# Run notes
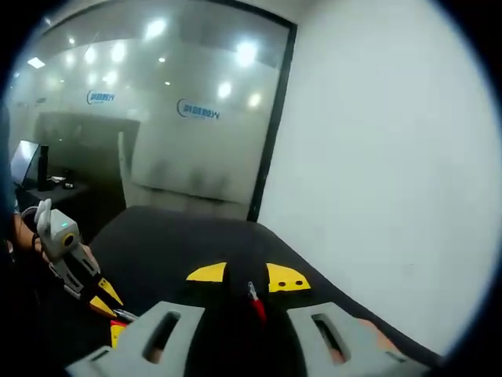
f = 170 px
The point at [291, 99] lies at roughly 0.828 meters from the camera.
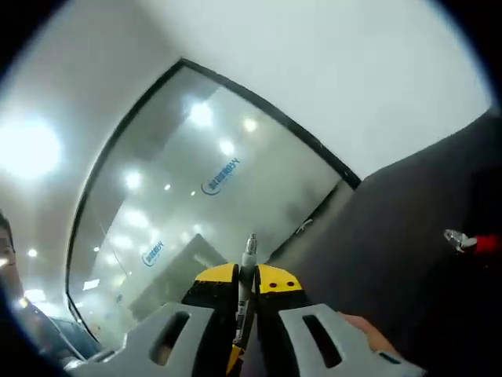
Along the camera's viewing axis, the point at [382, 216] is 0.299 meters out.
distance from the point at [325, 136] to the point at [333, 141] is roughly 0.044 meters
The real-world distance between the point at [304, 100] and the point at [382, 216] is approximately 0.508 meters.
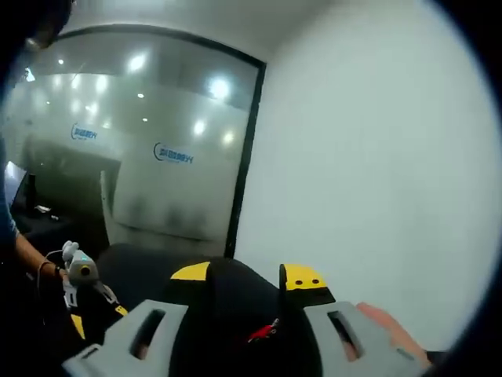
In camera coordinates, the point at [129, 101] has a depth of 0.730 meters.
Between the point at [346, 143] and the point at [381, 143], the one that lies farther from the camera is the point at [346, 143].
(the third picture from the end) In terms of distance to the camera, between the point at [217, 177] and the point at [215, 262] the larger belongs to the point at [217, 177].
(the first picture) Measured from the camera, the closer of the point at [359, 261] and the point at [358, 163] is the point at [359, 261].
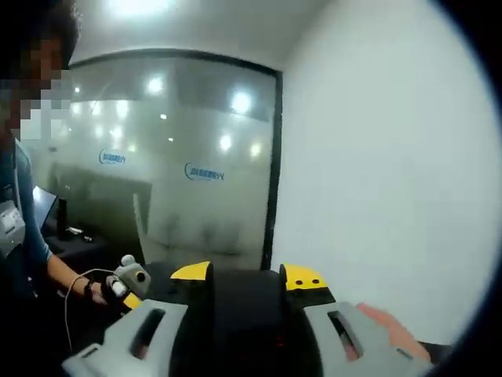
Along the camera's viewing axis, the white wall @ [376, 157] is 0.387 meters out.
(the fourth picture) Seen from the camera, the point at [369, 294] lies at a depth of 0.307 meters.
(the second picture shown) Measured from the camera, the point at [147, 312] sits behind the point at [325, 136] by 0.142 meters.
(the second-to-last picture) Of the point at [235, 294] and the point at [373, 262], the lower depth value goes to the point at [373, 262].
